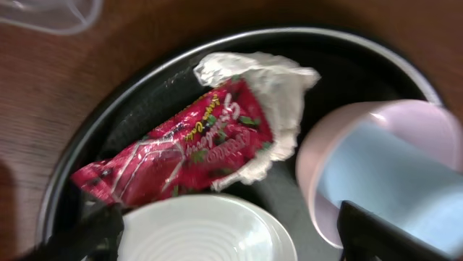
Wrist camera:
Is the black tray at column 367, row 75's pixel x-coordinate greater than half the image width? Format: JSON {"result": "yes"}
Which side of the image, left or right, is farther from the light blue cup? Format: JSON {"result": "left"}
Were the light blue cup swapped with the red snack wrapper, would the light blue cup move toward the right side of the frame? Format: JSON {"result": "no"}
If the picture stays fixed, which way must the frame move to put the black tray at column 367, row 75 in the centre, right or left? Format: JSON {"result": "right"}
